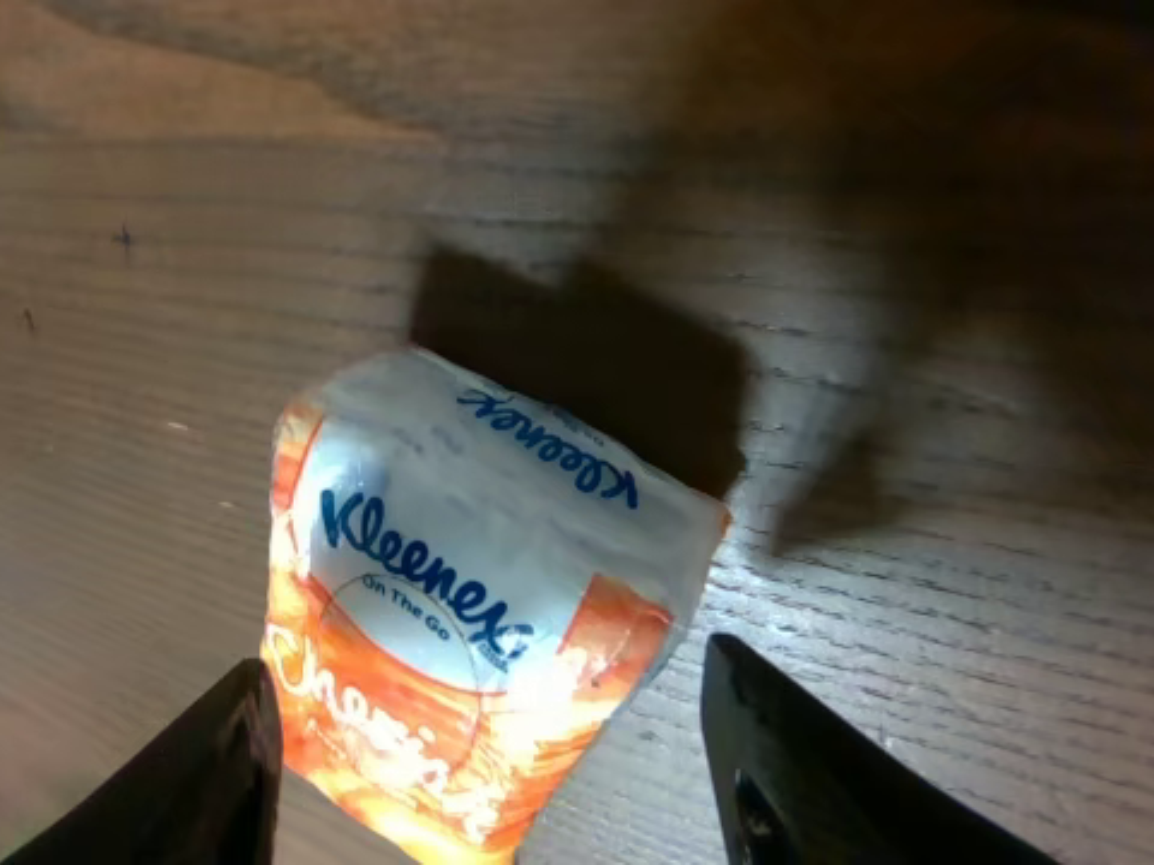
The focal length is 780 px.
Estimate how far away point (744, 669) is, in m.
0.083
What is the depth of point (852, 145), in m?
0.077
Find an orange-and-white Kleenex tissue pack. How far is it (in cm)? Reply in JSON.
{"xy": [489, 556], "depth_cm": 8.5}
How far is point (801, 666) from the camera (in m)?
0.108
